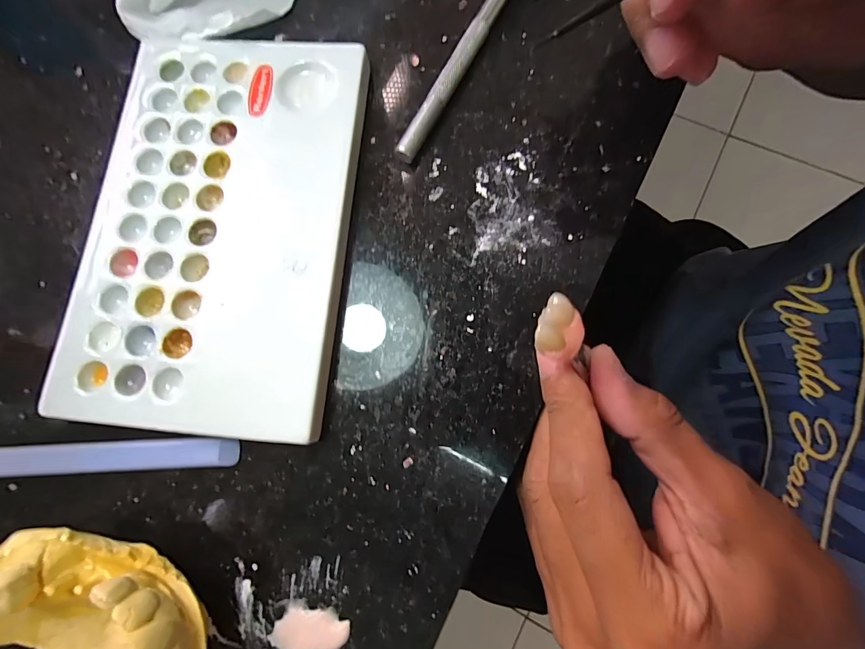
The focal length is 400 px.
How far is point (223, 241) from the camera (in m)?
0.143
